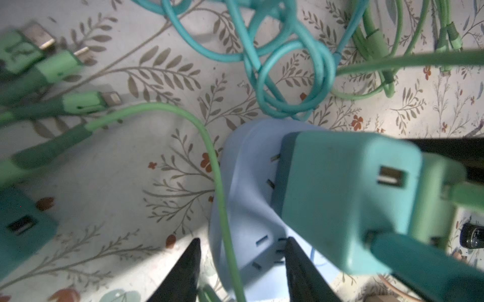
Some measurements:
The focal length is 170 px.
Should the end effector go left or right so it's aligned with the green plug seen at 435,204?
right
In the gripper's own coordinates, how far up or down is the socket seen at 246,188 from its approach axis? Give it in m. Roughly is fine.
up by 0.03
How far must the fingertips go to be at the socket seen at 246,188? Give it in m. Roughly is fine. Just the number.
0.03
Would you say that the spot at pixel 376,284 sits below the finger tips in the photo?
yes
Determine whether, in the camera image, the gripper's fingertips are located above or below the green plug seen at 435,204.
below
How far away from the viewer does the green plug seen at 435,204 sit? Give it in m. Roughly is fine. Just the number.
0.06
